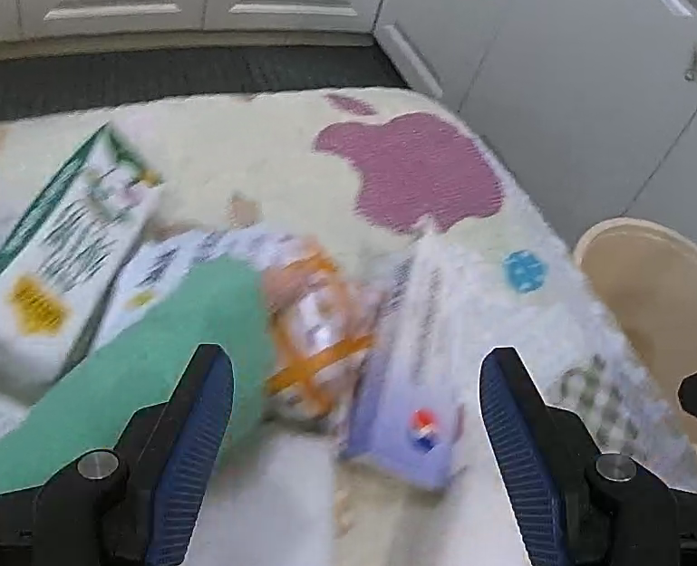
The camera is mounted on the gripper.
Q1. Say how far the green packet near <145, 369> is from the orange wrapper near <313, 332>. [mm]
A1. About 75 millimetres, straight-line.

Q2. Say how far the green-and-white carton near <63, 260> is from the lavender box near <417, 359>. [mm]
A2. About 158 millimetres, straight-line.

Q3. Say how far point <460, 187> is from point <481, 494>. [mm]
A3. About 224 millimetres, straight-line.

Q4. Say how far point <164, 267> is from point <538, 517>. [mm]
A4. About 197 millimetres, straight-line.

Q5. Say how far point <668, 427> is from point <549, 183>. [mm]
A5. About 716 millimetres, straight-line.

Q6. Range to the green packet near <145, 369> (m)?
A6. 0.170 metres or so.

